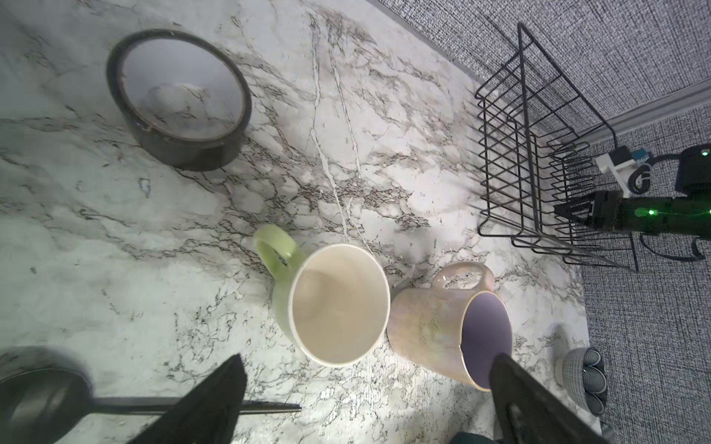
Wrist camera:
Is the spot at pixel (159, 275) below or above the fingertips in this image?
above

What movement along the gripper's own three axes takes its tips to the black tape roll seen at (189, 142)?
135 millimetres to the left, 57 millimetres up, 139 millimetres forward

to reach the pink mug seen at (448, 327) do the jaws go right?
yep

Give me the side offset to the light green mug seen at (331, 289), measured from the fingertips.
36 millimetres to the left

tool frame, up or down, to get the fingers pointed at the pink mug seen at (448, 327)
down

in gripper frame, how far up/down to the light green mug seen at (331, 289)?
98 millimetres down

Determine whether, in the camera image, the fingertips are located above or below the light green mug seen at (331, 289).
below

